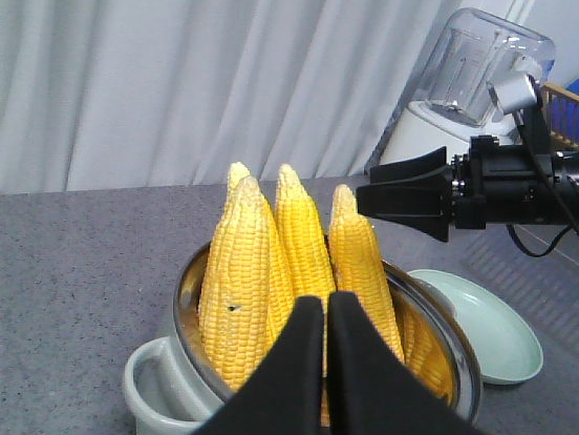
How much approach distance remains between the fingertips and the corn @ x=352, y=242? Reply in plain English.
Answer: Along where the gripper points, the separation between its tips and the corn @ x=352, y=242 is 29.2 centimetres.
Where does the corn @ x=352, y=242 sit laterally compared with the fingertips? Reply in plain English.
Answer: To line the gripper up with the corn @ x=352, y=242, it needs to move 3.0 centimetres right.
